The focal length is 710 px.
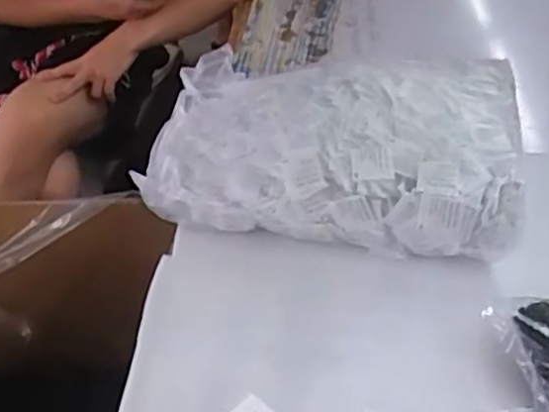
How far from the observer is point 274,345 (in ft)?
2.163

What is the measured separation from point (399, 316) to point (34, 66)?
1.032 meters

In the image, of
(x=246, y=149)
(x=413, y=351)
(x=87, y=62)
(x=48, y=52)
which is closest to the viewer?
(x=413, y=351)

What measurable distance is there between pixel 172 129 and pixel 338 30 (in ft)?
1.733

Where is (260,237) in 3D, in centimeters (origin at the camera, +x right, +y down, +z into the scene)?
(-1.5, 3.4, 76.8)

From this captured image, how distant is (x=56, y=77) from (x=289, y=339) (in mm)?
842

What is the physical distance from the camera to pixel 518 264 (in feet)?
2.866

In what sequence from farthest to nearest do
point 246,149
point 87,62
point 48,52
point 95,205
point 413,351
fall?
point 48,52
point 87,62
point 95,205
point 246,149
point 413,351

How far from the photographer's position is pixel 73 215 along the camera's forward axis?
3.658ft

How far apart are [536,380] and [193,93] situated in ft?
1.868

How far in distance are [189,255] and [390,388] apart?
264 millimetres

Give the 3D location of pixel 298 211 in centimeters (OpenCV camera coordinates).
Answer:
(2.5, 0.6, 72.8)

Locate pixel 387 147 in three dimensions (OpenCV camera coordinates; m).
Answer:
(0.117, -0.061, 0.730)

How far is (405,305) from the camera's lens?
671 millimetres

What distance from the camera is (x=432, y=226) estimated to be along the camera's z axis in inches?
27.61

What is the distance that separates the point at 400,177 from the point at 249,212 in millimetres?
161

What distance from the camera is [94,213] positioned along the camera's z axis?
111.3cm

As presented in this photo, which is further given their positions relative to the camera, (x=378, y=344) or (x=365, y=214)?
(x=365, y=214)

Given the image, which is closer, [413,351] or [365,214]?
[413,351]

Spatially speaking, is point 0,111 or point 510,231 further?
point 0,111

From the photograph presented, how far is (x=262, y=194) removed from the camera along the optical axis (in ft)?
2.406

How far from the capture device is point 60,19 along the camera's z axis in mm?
1343

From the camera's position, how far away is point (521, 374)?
0.583 metres
